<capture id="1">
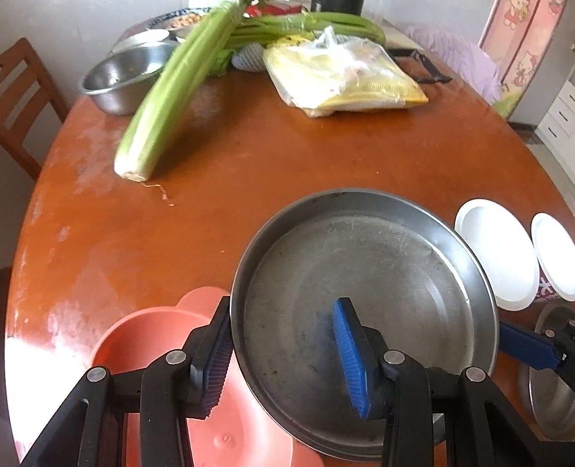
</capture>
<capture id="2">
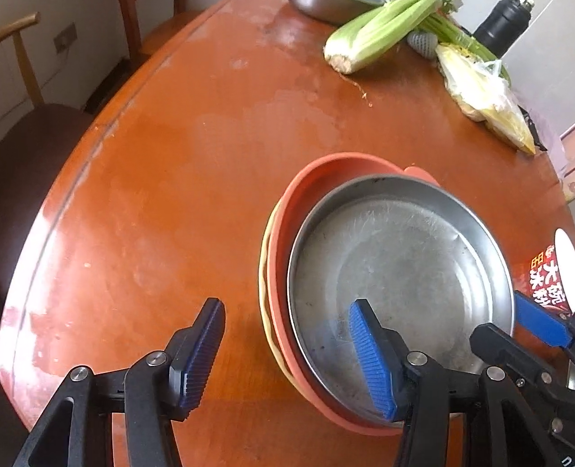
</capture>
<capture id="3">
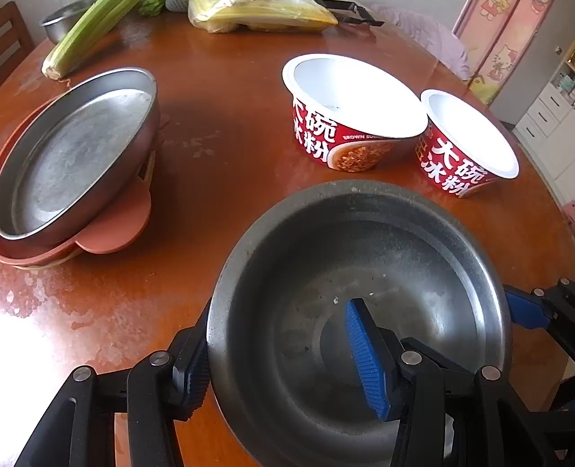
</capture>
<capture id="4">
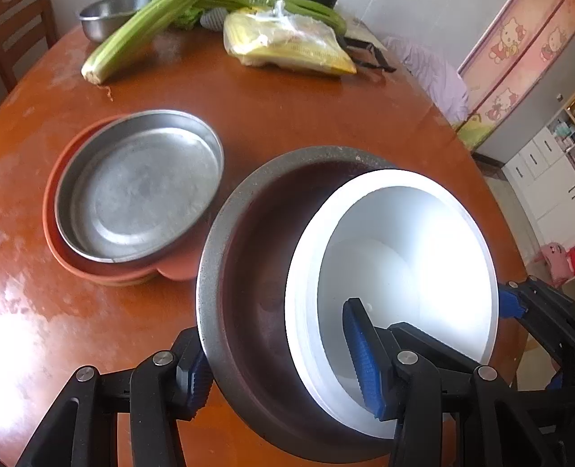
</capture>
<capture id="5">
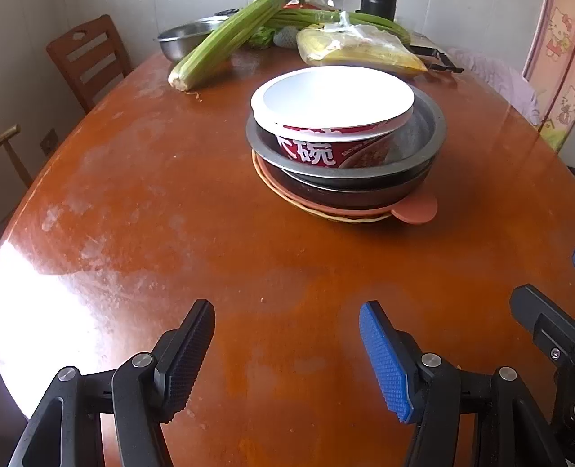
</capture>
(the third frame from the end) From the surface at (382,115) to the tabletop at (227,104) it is 13.4 cm.
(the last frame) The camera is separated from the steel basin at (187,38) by 37.2 cm.
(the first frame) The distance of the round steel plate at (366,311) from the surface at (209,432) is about 13.4 cm.
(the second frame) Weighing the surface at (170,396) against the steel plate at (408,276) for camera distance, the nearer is the surface at (170,396).
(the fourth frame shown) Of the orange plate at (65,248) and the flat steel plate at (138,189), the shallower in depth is the orange plate.
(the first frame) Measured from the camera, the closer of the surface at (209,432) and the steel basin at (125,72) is the surface at (209,432).
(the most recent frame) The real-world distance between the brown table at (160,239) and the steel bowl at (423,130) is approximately 20.9 cm.
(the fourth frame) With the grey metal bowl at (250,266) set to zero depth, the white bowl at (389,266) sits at 3.3 cm.
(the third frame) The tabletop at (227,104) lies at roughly 22.0 cm from the camera.
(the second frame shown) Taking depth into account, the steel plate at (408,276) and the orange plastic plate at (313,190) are 7.1 cm apart.
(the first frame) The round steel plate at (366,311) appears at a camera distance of 13.1 cm.
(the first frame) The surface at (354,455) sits 8.9 cm from the camera.
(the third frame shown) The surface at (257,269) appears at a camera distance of 11.1 cm.
